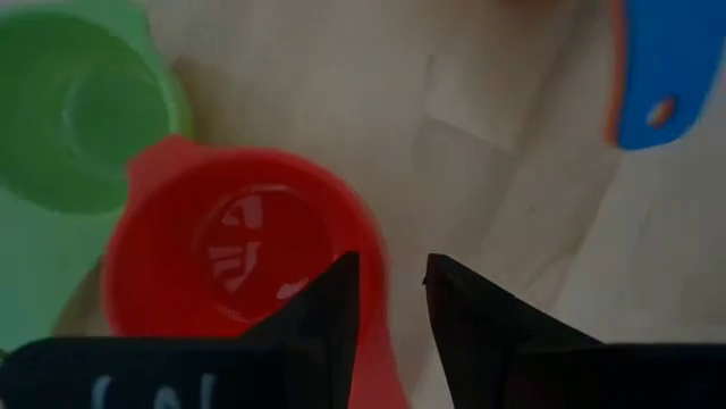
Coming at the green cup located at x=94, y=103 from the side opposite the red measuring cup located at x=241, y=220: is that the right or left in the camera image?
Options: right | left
left
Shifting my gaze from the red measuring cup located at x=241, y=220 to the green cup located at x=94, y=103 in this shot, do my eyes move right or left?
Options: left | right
left
